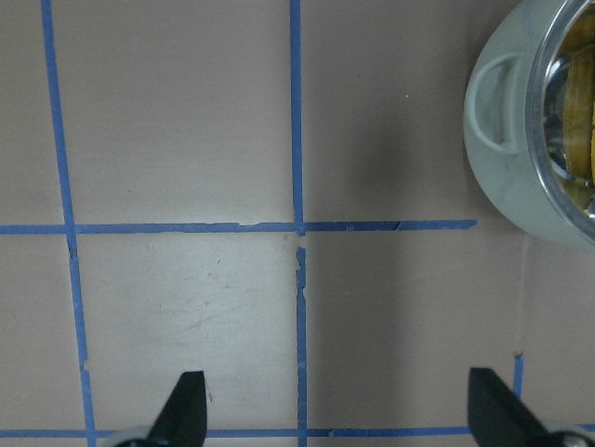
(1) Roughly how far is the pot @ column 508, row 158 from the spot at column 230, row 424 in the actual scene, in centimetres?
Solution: 39.3 centimeters
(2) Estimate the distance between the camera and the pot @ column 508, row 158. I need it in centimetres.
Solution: 33.2 centimeters
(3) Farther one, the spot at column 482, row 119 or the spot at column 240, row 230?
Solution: the spot at column 240, row 230
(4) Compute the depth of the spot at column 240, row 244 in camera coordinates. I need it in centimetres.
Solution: 44.8 centimeters
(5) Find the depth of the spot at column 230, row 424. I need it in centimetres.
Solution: 48.3 centimeters
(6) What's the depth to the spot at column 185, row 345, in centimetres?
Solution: 46.7 centimeters
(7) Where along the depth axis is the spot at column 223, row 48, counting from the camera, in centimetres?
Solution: 41.5 centimeters
